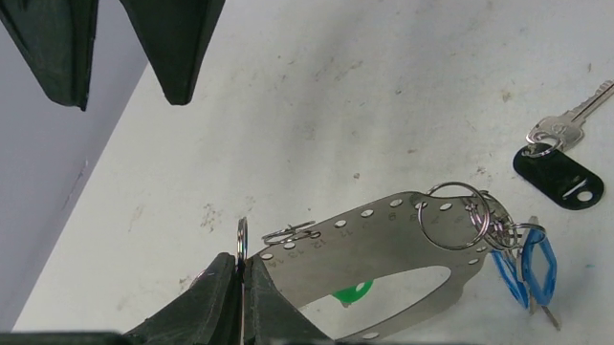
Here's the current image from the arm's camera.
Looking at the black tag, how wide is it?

0.023 m

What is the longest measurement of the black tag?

0.047 m

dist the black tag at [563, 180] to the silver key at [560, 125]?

0.037 m

